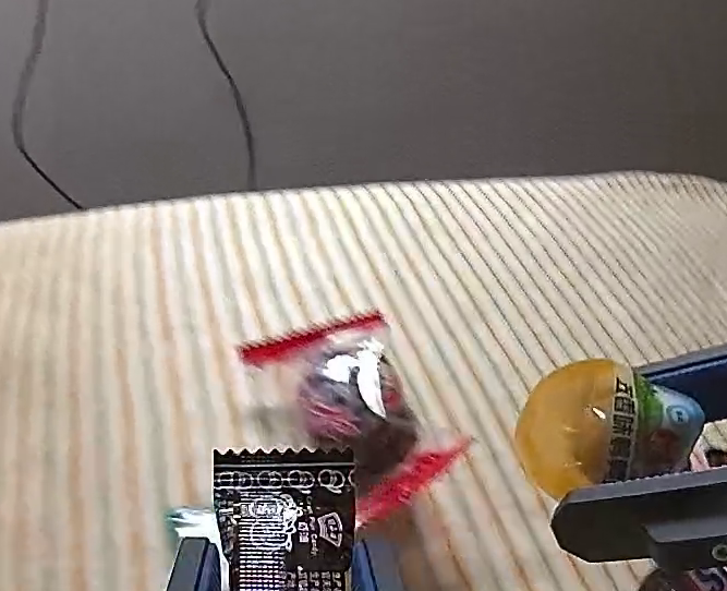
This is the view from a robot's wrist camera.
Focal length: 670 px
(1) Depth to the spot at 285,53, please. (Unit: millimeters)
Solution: 608
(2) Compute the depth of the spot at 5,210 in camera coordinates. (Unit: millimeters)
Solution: 583
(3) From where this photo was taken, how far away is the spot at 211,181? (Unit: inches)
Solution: 26.2
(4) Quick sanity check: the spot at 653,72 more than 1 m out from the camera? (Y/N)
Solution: N.
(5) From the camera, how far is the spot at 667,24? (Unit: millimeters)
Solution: 703
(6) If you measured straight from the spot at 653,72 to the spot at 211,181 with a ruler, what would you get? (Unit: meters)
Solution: 0.538
